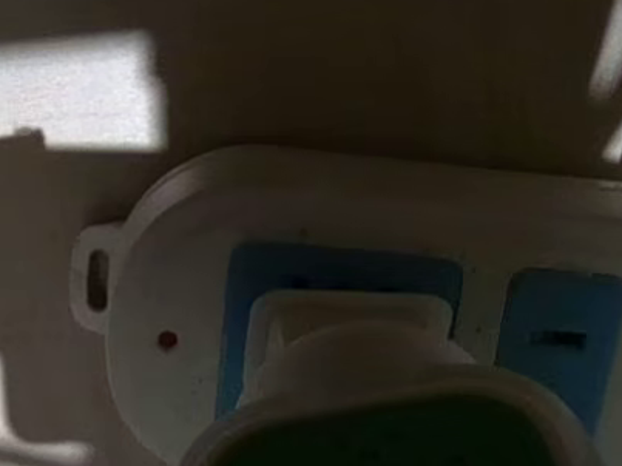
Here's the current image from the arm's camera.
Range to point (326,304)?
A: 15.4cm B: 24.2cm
A
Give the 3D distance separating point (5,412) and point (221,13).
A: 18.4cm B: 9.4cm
B
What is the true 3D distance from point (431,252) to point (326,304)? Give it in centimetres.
1.9cm.
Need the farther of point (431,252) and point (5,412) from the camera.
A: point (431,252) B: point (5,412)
B
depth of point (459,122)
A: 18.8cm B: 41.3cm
A
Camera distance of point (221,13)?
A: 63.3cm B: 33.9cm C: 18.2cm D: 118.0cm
C
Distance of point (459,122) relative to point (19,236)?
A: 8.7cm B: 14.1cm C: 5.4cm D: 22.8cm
A
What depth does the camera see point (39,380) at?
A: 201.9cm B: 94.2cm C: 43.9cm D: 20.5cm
D
